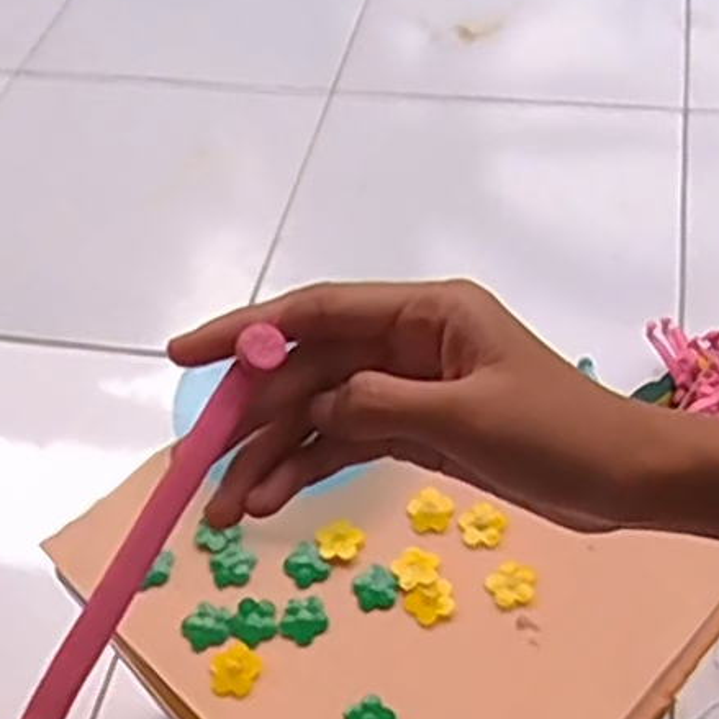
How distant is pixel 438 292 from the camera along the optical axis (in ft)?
0.942

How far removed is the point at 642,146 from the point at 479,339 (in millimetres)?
863

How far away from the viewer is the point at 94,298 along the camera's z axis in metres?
1.020

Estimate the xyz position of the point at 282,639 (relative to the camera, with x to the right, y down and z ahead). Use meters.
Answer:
(-0.037, 0.135, 0.501)

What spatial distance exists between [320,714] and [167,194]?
0.734 metres

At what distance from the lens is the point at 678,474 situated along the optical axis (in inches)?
10.93

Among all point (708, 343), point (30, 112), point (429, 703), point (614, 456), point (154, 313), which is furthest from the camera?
point (30, 112)

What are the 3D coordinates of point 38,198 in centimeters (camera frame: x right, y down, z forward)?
(-34.8, -17.5, 111.8)

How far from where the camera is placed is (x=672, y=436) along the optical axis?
0.285 m

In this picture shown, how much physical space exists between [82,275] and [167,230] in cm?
9.8

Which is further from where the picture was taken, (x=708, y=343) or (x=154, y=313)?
(x=154, y=313)

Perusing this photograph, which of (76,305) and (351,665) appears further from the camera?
(76,305)

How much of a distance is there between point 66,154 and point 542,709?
0.900 metres

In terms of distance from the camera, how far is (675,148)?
105.8 cm

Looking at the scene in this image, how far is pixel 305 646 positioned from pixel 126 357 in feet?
1.506

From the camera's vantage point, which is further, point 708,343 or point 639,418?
point 708,343

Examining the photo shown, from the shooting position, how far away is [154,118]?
3.873ft

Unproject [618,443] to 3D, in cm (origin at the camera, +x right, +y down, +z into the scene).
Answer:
(7.1, 2.3, 27.7)

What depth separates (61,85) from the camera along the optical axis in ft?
4.089

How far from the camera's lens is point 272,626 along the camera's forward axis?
0.506 meters

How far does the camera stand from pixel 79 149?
116.6cm

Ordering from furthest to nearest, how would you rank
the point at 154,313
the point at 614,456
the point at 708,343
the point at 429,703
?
the point at 154,313, the point at 708,343, the point at 429,703, the point at 614,456

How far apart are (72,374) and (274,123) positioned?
1.271 feet
